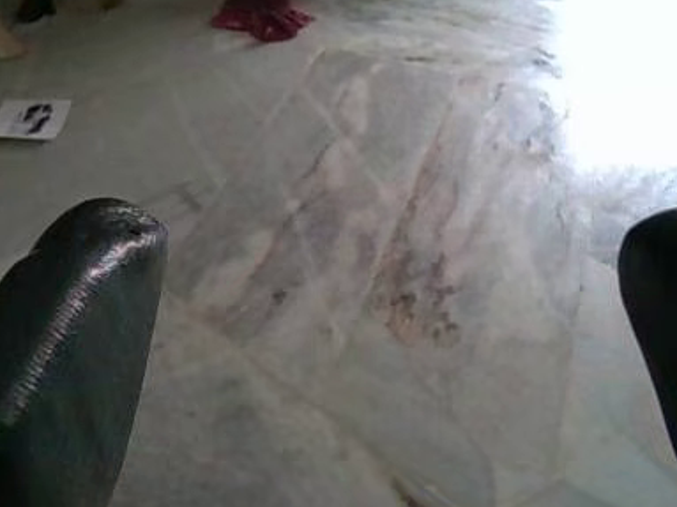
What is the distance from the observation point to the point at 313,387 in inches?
39.18

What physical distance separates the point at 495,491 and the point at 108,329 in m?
0.902

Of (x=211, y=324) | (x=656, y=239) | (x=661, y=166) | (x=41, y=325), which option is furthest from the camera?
(x=661, y=166)

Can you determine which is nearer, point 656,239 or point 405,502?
point 656,239

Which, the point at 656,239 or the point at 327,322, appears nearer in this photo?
the point at 656,239

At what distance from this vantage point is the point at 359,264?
3.788 feet

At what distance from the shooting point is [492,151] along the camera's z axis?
136.5 centimetres

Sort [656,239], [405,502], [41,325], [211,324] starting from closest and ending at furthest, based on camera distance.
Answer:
[41,325]
[656,239]
[405,502]
[211,324]

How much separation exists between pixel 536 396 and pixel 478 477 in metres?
0.151

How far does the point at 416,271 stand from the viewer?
1.147 meters

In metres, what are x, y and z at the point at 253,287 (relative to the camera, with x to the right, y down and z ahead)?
(-0.129, 0.050, 1.112)

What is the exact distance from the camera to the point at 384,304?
3.606ft

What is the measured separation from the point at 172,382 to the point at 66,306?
95.8 centimetres

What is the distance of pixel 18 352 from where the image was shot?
0.215 ft

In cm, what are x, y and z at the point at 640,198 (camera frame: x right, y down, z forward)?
(54.4, -9.9, 128.4)

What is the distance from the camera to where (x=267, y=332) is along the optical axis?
3.462ft

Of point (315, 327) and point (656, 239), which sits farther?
point (315, 327)

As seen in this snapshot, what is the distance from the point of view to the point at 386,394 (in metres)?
0.993

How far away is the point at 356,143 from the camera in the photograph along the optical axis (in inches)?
53.67

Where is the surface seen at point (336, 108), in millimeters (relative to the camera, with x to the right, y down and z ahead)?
(-3, -292, 1439)

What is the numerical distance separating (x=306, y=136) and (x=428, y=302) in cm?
44.6

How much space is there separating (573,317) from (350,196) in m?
0.420

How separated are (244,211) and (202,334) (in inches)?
10.29
